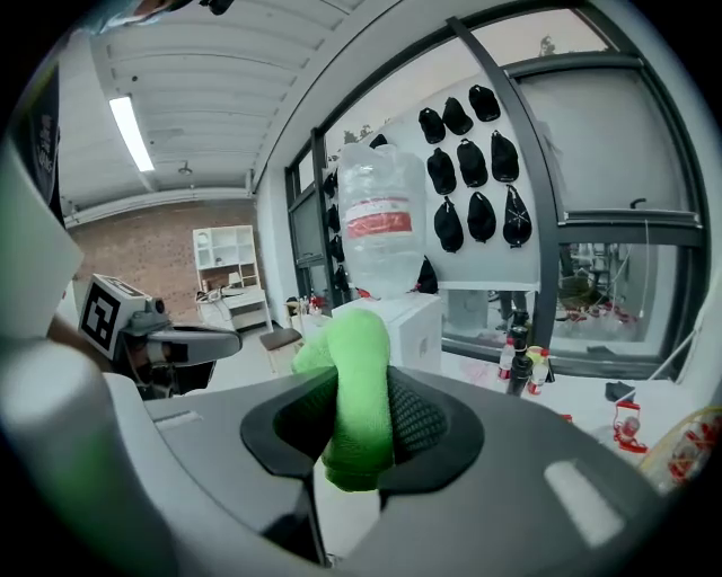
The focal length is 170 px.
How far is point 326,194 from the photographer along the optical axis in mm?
1611

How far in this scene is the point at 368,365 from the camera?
0.09m

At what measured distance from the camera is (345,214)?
1.654 feet

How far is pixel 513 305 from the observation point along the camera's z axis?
2.468 ft

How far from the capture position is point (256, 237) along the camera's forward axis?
282.1 centimetres

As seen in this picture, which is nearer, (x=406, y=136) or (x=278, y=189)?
(x=406, y=136)

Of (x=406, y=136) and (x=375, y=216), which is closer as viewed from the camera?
(x=375, y=216)

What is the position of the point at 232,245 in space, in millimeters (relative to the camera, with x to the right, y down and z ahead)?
(-2269, -708, 2518)

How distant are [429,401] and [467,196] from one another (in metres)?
1.01

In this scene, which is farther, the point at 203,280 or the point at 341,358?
the point at 203,280

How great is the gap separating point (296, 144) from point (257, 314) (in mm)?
2824

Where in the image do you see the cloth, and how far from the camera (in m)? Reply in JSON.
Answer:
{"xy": [354, 389], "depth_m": 0.089}

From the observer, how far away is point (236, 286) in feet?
8.43

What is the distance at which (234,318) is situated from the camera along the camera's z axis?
254.8 centimetres

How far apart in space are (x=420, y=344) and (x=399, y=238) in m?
0.31

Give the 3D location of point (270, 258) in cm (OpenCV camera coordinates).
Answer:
(-145.8, -42.5, 247.5)

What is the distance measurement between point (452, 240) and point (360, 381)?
3.038ft

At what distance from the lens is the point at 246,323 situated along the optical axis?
8.856 feet
